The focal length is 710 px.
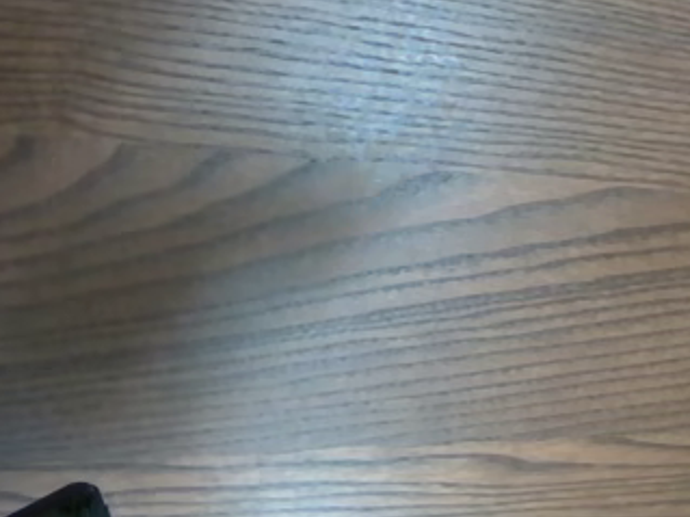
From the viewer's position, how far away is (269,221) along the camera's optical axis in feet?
0.90

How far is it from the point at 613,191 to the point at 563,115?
0.04 m

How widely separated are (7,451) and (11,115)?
12.1 cm

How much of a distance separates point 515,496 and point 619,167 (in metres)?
0.16

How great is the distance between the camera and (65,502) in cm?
9.3

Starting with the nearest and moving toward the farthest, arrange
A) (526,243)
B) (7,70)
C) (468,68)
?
(7,70) → (468,68) → (526,243)

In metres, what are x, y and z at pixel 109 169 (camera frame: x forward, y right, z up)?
(0.261, -0.079, 0.030)

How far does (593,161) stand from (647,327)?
0.280ft

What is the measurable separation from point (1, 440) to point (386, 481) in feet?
0.48

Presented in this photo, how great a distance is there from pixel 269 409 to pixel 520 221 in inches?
5.04

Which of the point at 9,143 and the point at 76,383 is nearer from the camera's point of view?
the point at 9,143

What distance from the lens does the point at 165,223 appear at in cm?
26.8

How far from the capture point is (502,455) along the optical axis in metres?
0.31

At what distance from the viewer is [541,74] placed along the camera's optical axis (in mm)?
275

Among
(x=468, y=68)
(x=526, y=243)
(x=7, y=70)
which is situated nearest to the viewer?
(x=7, y=70)

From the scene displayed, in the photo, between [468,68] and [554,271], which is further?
[554,271]

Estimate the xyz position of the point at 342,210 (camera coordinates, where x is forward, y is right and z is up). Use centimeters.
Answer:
(27.6, 0.0, 1.8)

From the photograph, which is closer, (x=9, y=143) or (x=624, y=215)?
(x=9, y=143)

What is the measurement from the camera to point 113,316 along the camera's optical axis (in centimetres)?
27.3

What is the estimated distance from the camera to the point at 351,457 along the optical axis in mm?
301

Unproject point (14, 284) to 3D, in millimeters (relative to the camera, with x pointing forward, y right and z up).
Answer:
(265, -112, -9)

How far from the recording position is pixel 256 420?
29.0cm

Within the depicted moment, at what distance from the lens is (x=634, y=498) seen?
331mm
